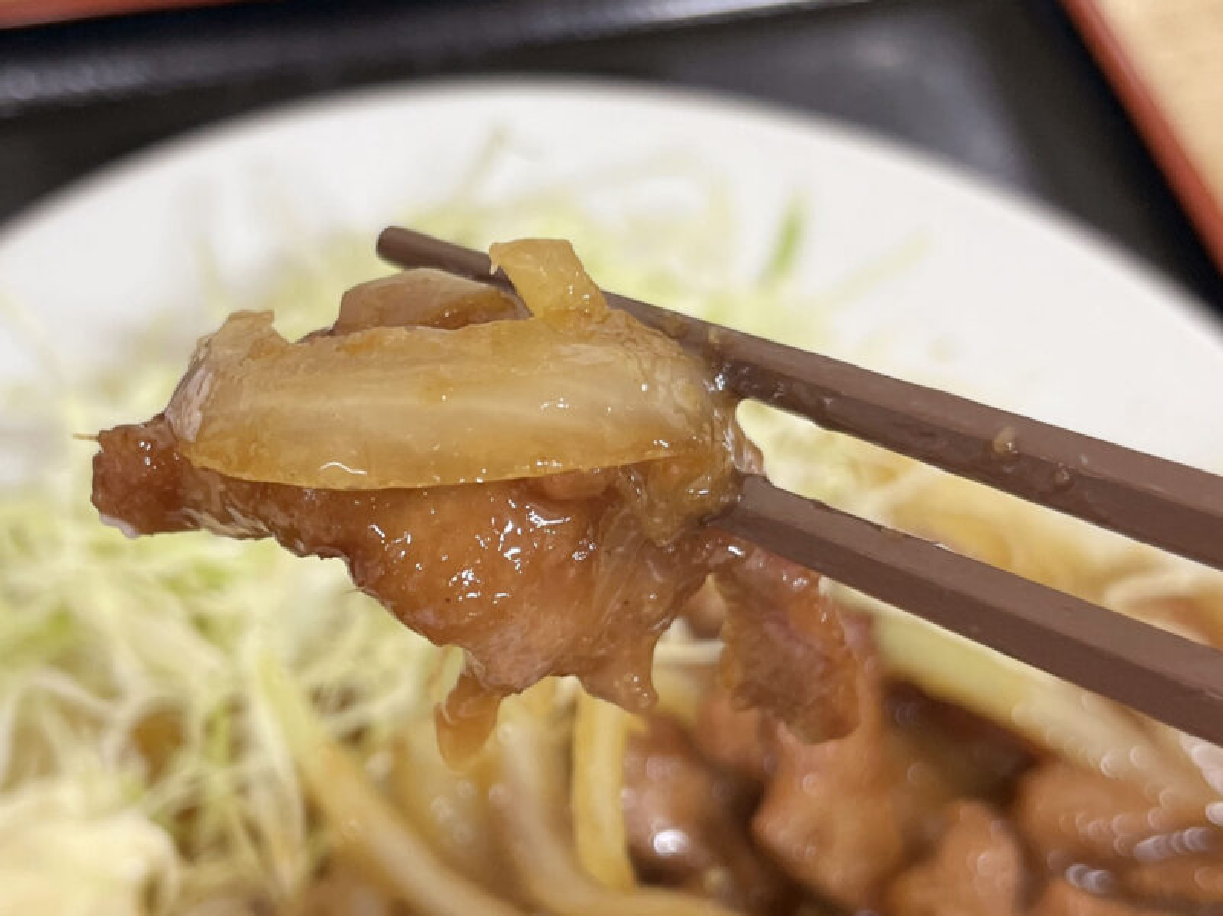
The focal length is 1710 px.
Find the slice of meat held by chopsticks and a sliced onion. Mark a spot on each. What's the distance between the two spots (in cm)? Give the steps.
Slice of meat held by chopsticks: at (485, 480), depth ≈ 15.1 cm
Sliced onion: at (447, 393), depth ≈ 14.9 cm
Offset in the image plane ≈ 0.8 cm
Depth offset = 15.1 - 14.9 = 0.2 cm
Straight-line distance = sqrt(offset in the image plane^2 + depth offset^2) = sqrt(0.8^2 + 0.2^2) = 0.8 cm
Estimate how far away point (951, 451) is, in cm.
15.4
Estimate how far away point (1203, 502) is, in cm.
14.5
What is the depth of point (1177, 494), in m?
0.15
